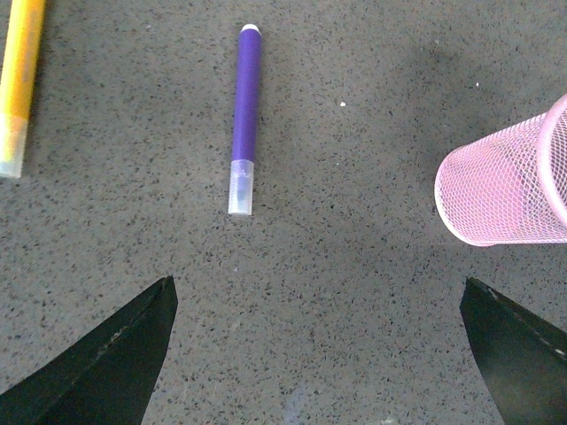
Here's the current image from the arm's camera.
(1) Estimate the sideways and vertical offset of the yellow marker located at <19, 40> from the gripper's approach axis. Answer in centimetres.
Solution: left by 16.5 cm, then up by 5.7 cm
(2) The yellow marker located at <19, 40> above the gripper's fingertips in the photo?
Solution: yep
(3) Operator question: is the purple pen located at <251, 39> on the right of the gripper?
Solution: nope
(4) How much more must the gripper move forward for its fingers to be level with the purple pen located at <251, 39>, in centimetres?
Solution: about 18.6 cm
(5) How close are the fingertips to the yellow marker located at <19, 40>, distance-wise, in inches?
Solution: about 9.2 in
